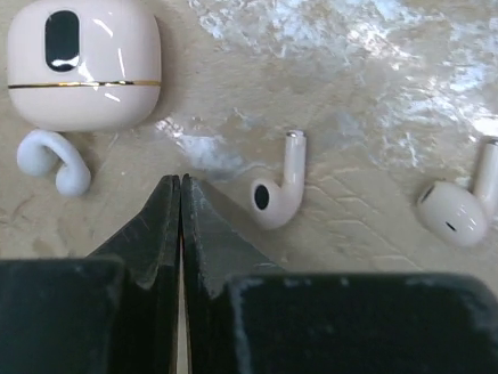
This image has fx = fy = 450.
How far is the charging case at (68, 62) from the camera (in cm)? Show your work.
Real size ~ 5.0 cm
Edges: (8, 65), (160, 59)
Size in the image = sqrt((160 - 8)**2 + (65 - 59)**2) = 152 px
Depth = focal length * real size / size in the image = 450 * 5.0 / 152 = 14.8 cm
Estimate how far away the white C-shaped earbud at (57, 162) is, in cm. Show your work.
Real size ~ 2.7 cm
Edges: (21, 141), (90, 181)
Size in the image = sqrt((90 - 21)**2 + (181 - 141)**2) = 80 px
Depth = focal length * real size / size in the image = 450 * 2.7 / 80 = 15.2 cm
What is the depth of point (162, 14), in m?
0.152
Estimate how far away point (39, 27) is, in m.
0.140
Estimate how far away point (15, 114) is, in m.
0.172
